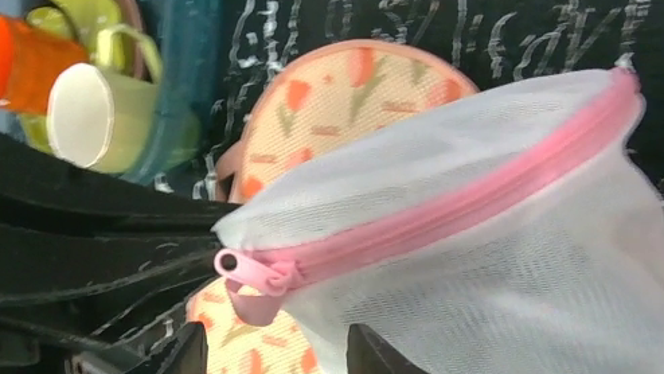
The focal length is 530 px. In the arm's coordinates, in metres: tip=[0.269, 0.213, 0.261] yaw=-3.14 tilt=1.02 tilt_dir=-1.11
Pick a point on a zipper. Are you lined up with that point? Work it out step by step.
Zipper: at (276, 272)
Spot straight below the gripper: (351, 320)
Error right in the image ~ -0.005 m
Error up in the image ~ 0.017 m
Image right, in the arm's axes = (cos(yaw), sin(yaw)) = (cos(-3.14), sin(-3.14)) = (-1.000, -0.002)
Image up, in the arm's axes = (-sin(yaw), cos(yaw)) = (0.002, -1.000)
Move = error right * image right + error up * image up = -0.005 * (-1.000, -0.002) + 0.017 * (0.002, -1.000) = (0.005, -0.017) m
New position = tip + move = (0.269, 0.213) + (0.005, -0.017) = (0.274, 0.196) m
Length of the move = sqrt(0.005**2 + (-0.017)**2) = 0.018 m
Lined up (within 0.02 m)? 0.018 < 0.02, so yes
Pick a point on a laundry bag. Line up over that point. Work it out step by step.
Laundry bag: at (491, 232)
Spot straight below the gripper: (351, 320)
Error right in the image ~ 0.042 m
Error up in the image ~ 0.030 m
Image right, in the arm's axes = (cos(yaw), sin(yaw)) = (cos(-3.14), sin(-3.14)) = (-1.000, -0.002)
Image up, in the arm's axes = (-sin(yaw), cos(yaw)) = (0.002, -1.000)
Move = error right * image right + error up * image up = 0.042 * (-1.000, -0.002) + 0.030 * (0.002, -1.000) = (-0.042, -0.030) m
New position = tip + move = (0.269, 0.213) + (-0.042, -0.030) = (0.227, 0.183) m
Length of the move = sqrt((-0.042)**2 + (-0.030)**2) = 0.052 m
Lined up already (within 0.02 m)? 0.052 >= 0.02, so no
